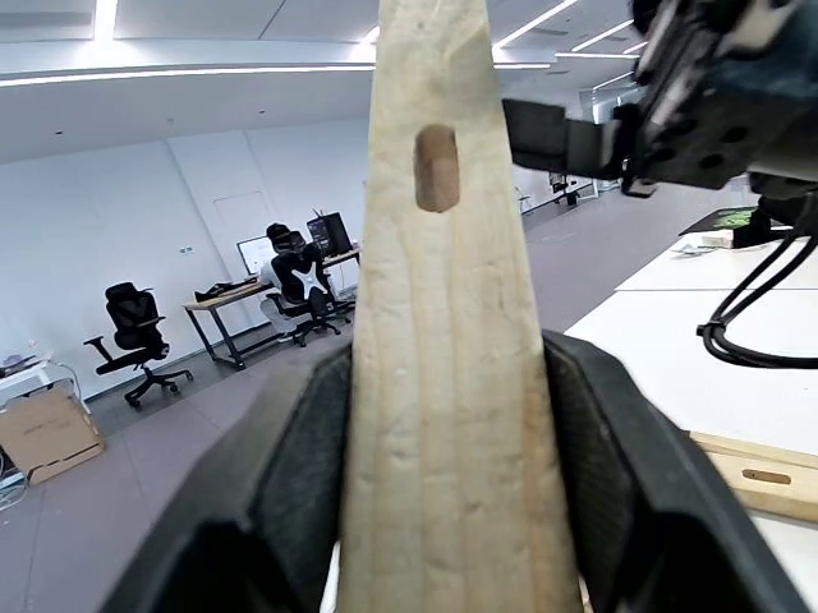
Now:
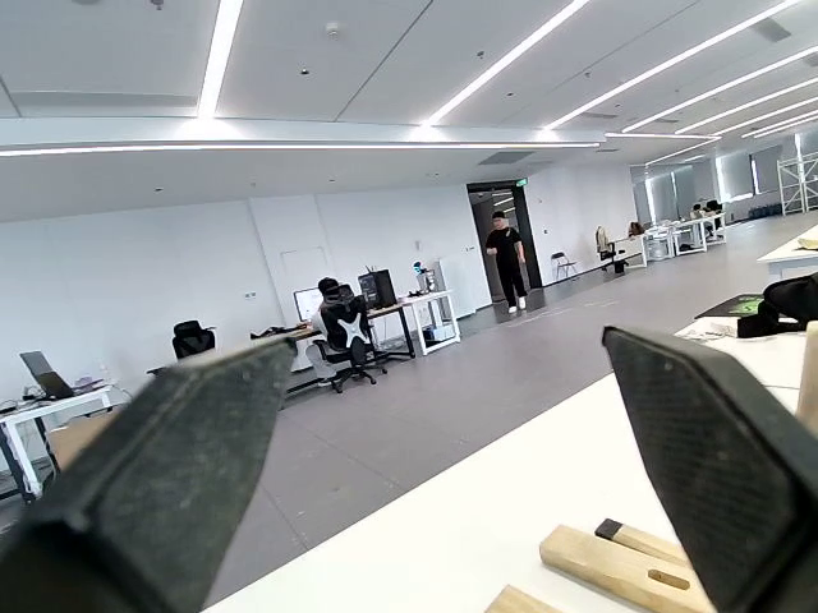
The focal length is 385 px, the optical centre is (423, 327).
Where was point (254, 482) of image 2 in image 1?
on the gripper
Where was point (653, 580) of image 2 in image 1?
[748, 479]
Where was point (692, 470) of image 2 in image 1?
on the gripper
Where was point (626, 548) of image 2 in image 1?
[709, 455]
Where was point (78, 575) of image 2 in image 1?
on the gripper
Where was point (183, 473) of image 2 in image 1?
on the gripper
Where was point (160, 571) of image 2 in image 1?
on the gripper
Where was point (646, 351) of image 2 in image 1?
on the gripper
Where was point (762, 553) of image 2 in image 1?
on the gripper
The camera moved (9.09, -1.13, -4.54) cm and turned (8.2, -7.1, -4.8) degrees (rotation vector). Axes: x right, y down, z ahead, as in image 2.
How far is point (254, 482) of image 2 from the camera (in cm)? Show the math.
Match in image 1: it moves with the camera, so can't triangulate
Depth by eye ≈ 7.6 cm
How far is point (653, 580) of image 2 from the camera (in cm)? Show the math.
Match in image 1: (748, 479)
Lens distortion: small
Corrected for the turn = (748, 479) rotated by (-8.2, 7.1, 4.8) degrees = (853, 609)
Disparity in x = 853 - 653 = 200 px
Pixels from centre = 853 - 423 = 430 px
Depth = (focal length × move right - pixels from centre × move ahead) / disparity = (385 × 9.09 - 430 × (-4.54)) / 200 = (3499.65 - (-1952.2)) / 200 = 5451.85 / 200 = 27.3 cm
